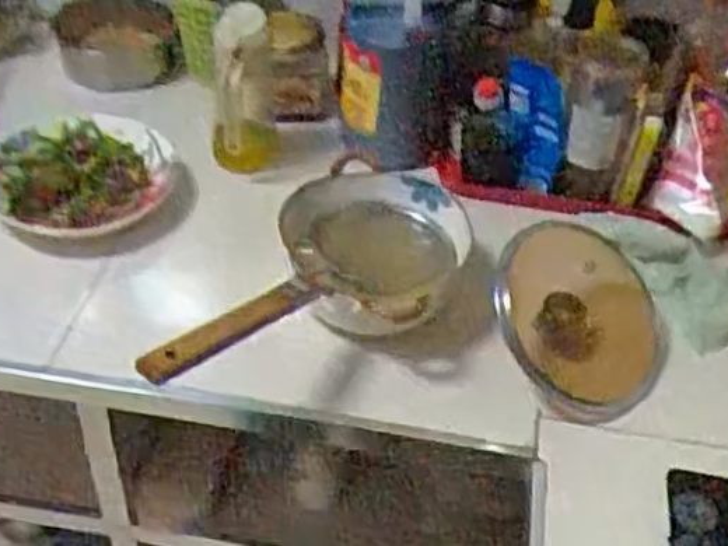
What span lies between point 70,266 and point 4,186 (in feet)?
0.393

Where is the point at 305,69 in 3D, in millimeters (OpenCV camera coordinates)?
(-68, -239, 1118)

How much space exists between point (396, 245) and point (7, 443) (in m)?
0.458

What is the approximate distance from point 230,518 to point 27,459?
9.12 inches

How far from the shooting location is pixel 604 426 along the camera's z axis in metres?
0.855

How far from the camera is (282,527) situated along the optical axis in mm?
1098

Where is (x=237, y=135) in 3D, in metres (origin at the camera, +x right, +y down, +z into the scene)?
(-0.150, -0.163, 1.131)

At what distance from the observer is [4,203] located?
1023 mm

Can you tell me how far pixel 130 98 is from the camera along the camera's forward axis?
1174mm

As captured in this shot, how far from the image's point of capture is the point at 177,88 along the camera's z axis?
3.923ft

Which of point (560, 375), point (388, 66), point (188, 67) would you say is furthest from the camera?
point (188, 67)

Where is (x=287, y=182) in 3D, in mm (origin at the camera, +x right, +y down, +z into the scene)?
(-87, -103, 1089)

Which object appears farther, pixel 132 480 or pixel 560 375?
pixel 132 480

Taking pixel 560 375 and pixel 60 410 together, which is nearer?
pixel 560 375

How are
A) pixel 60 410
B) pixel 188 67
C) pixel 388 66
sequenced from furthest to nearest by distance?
pixel 188 67
pixel 388 66
pixel 60 410

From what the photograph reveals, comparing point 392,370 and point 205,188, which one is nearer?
point 392,370

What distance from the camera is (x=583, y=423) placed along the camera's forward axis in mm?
858

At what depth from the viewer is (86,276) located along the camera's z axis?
3.381ft

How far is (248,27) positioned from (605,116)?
408mm

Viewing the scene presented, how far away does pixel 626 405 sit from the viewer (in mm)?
863

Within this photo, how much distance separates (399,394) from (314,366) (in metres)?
0.091

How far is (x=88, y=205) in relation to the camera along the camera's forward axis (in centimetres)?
104.8

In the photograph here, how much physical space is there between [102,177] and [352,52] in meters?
0.312
